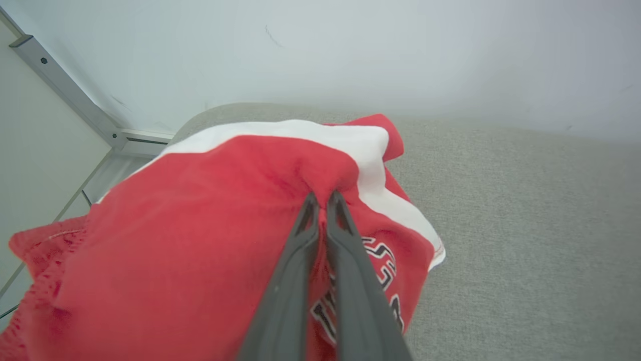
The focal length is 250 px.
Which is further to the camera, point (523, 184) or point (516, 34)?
point (516, 34)

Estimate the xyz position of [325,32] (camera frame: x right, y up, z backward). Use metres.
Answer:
(0.009, 0.213, -0.362)

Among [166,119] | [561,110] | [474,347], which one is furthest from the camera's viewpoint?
[166,119]

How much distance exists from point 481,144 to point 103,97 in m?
0.80

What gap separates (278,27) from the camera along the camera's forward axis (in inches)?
14.54

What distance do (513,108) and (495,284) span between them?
0.37 metres

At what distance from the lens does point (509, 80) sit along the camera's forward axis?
0.36 metres

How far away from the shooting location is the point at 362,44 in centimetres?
36.6

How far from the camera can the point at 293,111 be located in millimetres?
298

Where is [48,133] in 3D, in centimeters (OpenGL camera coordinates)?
(-58.5, 8.8, -49.5)

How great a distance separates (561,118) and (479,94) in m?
0.15

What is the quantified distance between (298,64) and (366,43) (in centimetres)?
11.8

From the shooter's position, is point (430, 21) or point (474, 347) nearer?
point (474, 347)

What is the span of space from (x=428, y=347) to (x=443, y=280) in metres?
0.04

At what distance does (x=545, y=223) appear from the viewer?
0.18 metres

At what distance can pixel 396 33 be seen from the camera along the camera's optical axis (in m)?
0.34

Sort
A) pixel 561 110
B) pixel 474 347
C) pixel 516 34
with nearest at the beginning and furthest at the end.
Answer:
pixel 474 347
pixel 516 34
pixel 561 110

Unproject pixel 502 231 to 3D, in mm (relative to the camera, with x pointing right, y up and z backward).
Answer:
(135, -43, -178)

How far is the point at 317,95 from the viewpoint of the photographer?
45.9cm

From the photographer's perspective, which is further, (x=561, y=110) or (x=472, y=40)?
(x=561, y=110)

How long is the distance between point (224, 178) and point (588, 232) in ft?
0.85

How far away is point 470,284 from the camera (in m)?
0.16

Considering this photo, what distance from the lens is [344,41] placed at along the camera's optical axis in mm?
367
